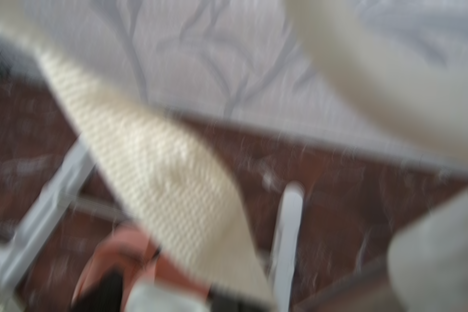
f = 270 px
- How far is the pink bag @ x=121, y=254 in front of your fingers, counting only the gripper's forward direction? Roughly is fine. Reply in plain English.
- The pink bag @ x=121, y=254: 20 centimetres.
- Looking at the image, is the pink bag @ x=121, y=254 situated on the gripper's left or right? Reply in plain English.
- Easy: left.
